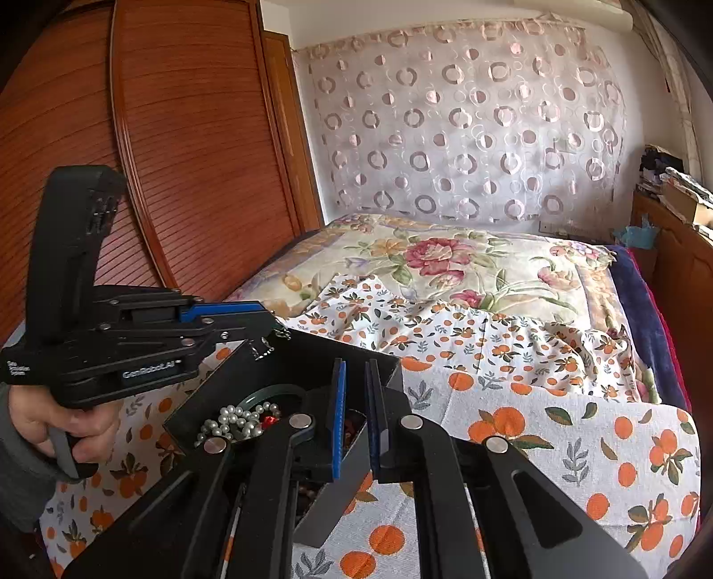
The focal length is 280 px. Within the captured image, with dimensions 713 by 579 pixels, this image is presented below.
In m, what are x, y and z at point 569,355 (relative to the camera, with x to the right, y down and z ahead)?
(0.446, 0.115, 0.434)

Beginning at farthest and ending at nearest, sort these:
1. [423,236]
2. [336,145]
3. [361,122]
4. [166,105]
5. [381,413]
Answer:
[336,145], [361,122], [423,236], [166,105], [381,413]

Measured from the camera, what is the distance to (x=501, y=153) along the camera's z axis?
1409 millimetres

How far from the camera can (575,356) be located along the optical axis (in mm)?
425

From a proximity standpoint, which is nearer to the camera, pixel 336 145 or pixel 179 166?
pixel 179 166

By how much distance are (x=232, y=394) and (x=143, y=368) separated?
0.124m

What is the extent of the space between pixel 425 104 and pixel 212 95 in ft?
4.434

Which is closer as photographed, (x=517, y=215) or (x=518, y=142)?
(x=518, y=142)

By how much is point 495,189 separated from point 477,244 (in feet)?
2.947

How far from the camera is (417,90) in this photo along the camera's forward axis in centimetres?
140.5

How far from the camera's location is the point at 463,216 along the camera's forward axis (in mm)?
1789

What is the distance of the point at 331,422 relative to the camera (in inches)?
3.15

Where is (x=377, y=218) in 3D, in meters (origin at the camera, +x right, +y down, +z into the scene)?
(0.110, -0.412, 1.330)

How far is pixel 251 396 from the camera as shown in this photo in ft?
0.707

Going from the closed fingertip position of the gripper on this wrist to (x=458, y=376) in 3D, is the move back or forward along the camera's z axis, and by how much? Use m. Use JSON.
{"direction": "forward", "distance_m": 0.083}

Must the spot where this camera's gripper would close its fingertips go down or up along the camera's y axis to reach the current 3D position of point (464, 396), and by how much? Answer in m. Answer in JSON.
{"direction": "down", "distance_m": 0.039}

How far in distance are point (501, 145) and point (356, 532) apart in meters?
1.939

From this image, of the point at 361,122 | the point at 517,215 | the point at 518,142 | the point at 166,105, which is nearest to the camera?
the point at 166,105

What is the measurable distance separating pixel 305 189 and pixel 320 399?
2182 millimetres

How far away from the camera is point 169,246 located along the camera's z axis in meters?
0.748

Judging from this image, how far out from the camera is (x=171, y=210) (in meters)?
0.730

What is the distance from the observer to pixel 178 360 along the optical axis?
0.102m

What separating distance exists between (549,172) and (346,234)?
1404 millimetres

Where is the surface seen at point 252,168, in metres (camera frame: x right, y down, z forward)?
(-0.430, -0.555, 1.000)

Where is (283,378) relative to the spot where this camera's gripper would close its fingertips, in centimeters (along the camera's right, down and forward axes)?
(-6.5, 3.4, 10.6)

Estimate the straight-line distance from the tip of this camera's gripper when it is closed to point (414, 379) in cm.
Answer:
10.7

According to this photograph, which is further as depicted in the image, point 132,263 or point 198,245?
point 198,245
